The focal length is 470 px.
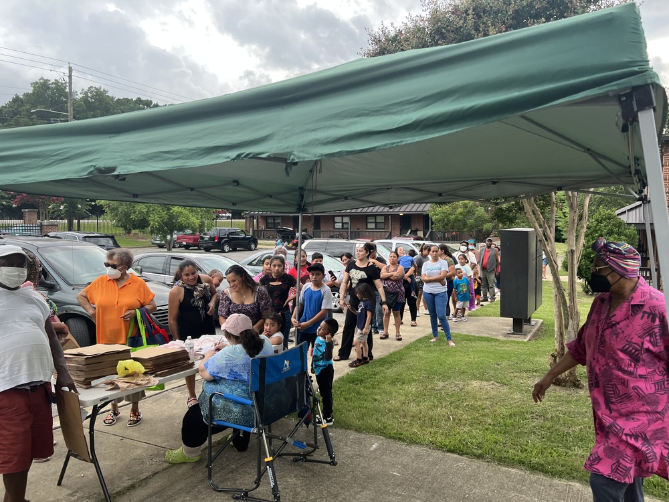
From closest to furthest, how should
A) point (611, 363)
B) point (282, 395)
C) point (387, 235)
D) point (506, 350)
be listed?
point (611, 363) → point (282, 395) → point (506, 350) → point (387, 235)

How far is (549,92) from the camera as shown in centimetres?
193

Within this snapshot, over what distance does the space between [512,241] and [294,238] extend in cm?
2090

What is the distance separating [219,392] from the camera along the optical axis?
3.55 meters

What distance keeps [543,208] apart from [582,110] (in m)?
6.01

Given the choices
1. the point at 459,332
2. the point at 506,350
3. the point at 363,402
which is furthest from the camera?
the point at 459,332

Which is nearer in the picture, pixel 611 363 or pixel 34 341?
pixel 611 363

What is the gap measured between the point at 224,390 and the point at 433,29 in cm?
2168

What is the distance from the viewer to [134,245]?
123 feet

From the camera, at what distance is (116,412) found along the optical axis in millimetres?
4840

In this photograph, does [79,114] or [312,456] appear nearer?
[312,456]

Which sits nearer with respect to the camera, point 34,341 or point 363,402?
point 34,341

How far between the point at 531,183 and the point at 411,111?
294 cm

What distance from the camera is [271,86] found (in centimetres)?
272

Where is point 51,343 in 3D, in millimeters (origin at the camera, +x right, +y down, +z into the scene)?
(-1834, 597, 3045)

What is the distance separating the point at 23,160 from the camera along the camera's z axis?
331cm

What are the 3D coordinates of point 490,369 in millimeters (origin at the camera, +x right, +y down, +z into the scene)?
(2180, 1648, 6547)

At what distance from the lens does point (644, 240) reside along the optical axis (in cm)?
1708

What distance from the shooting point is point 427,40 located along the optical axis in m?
21.6

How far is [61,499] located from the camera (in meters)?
3.38

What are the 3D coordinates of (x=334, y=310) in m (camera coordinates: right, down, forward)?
(0.01, 1.51, 11.97)

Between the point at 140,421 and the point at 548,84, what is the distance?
470cm

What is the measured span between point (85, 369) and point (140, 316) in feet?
3.89
